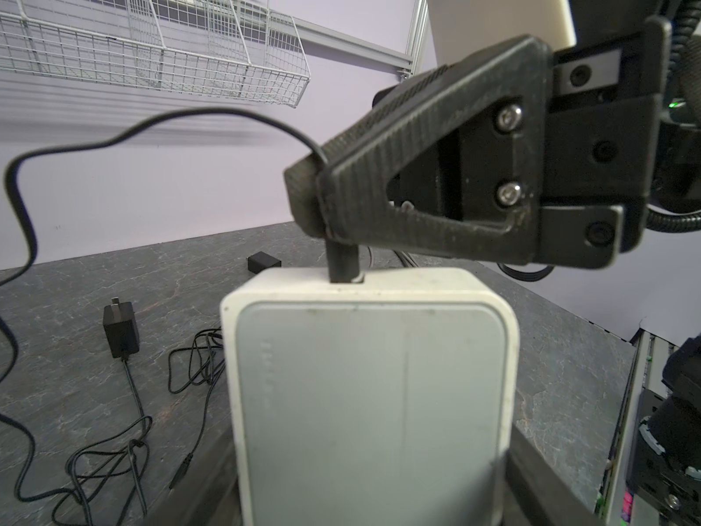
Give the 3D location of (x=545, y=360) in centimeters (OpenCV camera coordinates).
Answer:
(31.7, 14.7, 46.8)

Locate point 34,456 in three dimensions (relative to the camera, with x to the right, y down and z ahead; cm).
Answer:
(-27.4, 15.8, 27.3)

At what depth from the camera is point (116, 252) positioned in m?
0.54

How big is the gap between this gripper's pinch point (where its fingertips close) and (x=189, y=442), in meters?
0.28

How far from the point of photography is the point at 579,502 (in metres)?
0.06

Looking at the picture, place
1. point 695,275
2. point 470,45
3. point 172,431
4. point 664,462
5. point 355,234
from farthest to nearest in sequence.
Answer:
point 695,275
point 664,462
point 172,431
point 470,45
point 355,234

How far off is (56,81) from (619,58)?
643mm

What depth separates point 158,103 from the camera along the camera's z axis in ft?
1.73

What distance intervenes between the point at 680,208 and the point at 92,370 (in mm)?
535

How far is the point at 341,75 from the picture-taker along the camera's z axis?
726mm

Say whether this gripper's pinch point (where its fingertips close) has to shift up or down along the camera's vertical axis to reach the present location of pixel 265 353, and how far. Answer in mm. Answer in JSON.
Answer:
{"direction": "up", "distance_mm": 29}

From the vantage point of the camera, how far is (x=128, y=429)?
300 mm

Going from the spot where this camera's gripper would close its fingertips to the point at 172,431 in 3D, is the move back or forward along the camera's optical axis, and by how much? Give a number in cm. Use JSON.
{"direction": "forward", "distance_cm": 20.9}

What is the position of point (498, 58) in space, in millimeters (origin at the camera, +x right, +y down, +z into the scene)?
(41, -52, 79)

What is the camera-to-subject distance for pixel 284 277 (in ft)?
0.26

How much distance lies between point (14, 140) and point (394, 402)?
2.092 feet

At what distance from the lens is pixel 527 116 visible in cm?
8.6

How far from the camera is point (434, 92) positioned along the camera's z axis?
2.92 inches

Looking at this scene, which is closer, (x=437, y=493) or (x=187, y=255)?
(x=437, y=493)

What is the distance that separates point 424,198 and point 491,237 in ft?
0.10

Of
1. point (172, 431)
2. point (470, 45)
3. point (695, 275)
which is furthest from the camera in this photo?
point (695, 275)

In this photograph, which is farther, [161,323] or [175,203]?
[175,203]

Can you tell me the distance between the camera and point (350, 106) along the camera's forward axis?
78.3cm

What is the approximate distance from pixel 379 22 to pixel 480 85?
81.9 centimetres

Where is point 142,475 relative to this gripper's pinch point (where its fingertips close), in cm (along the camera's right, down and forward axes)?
(-18.6, 12.4, 17.6)

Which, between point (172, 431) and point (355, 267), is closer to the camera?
point (355, 267)

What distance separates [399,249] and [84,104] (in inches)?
24.25
